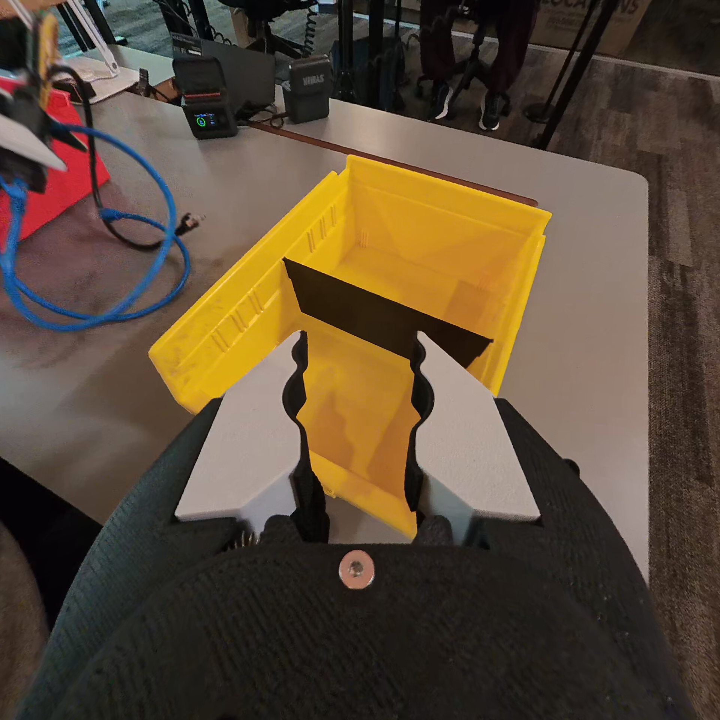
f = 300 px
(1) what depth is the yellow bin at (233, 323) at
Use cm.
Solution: 25.3 cm
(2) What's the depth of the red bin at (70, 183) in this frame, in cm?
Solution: 41.5 cm
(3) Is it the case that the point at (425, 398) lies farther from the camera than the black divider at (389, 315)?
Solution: Nope
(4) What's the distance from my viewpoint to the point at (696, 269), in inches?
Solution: 52.4 in
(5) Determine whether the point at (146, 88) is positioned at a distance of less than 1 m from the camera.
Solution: Yep
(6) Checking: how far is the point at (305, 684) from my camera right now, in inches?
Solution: 1.5 in
